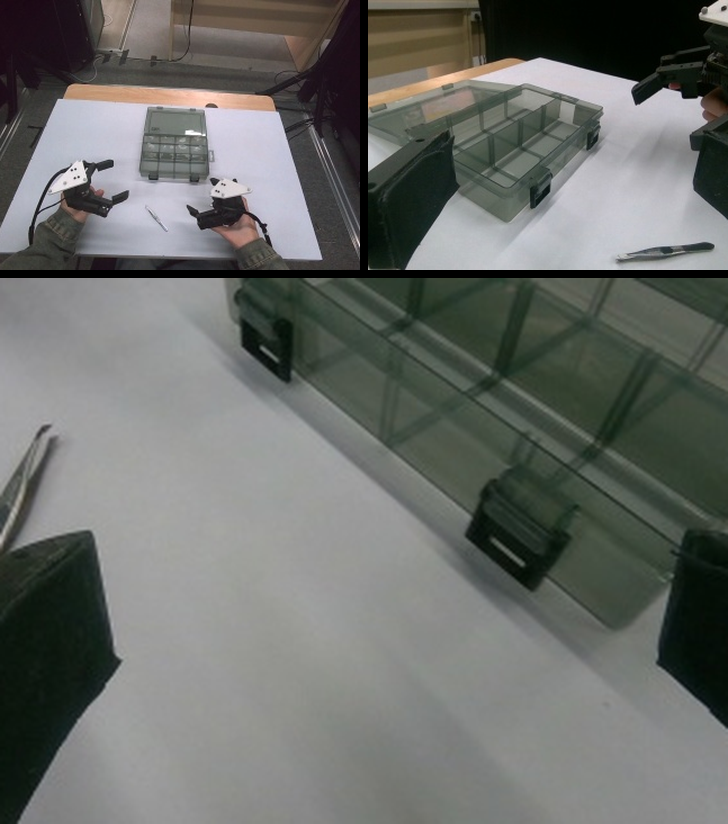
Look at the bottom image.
Query: Let me know the depth of the tweezers @ 11,505.
(A) 168 millimeters (B) 89 millimeters
Result: A
Query: Let me know the depth of the spot at pixel 395,802.
(A) 65 millimeters (B) 263 millimeters (C) 130 millimeters (D) 529 millimeters
Result: C
Query: Let me know the depth of the box @ 595,418.
(A) 201 millimeters (B) 94 millimeters
Result: A
Query: Let me know the depth of the spot at pixel 719,771.
(A) 89 millimeters (B) 142 millimeters
Result: B
Query: Let me know the depth of the spot at pixel 140,717.
(A) 65 millimeters (B) 136 millimeters
Result: B
Query: Let me know the depth of the spot at pixel 624,569.
(A) 426 millimeters (B) 84 millimeters (C) 144 millimeters (D) 248 millimeters
Result: C
Query: Relative to the camera, is the spot at pixel 356,310 nearer than the spot at pixel 11,756?
(A) No (B) Yes
Result: A
